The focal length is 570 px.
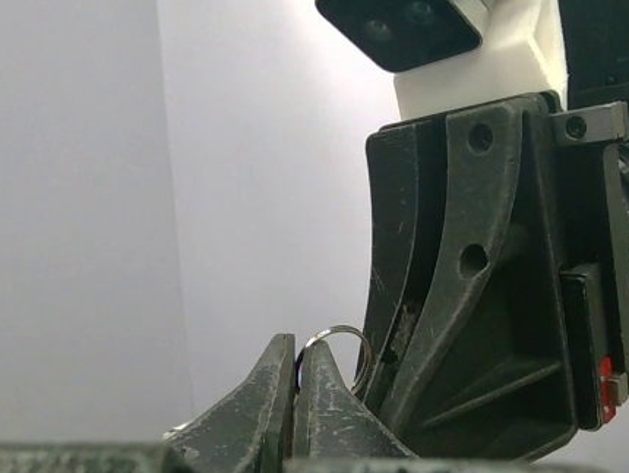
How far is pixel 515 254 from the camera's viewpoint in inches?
6.24

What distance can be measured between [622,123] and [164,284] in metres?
0.86

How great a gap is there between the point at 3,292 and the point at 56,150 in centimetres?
19.6

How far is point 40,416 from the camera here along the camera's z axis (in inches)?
28.98

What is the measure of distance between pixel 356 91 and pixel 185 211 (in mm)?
345

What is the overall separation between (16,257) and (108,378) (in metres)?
0.23

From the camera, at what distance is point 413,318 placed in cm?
15.8

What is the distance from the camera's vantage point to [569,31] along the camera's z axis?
21.8 cm

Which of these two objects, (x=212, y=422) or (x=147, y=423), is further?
(x=147, y=423)

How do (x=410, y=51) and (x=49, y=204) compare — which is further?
(x=49, y=204)

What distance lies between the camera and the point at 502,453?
15.7 cm

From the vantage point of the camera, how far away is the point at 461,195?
6.03 inches

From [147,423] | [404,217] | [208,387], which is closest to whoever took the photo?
[404,217]

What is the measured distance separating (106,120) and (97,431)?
1.470ft

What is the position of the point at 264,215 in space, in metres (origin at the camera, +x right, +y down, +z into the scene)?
(-0.077, -0.030, 0.891)

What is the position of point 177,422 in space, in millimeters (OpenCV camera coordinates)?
(-238, 323, 976)

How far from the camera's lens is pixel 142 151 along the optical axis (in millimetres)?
898

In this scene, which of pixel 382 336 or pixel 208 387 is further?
pixel 208 387

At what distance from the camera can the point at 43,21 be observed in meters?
0.75

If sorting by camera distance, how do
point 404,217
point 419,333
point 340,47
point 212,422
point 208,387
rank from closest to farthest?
point 212,422
point 419,333
point 404,217
point 340,47
point 208,387

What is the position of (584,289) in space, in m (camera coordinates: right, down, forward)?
(0.075, 0.015, 0.155)

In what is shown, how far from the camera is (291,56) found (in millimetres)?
844

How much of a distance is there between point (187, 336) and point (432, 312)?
2.915ft
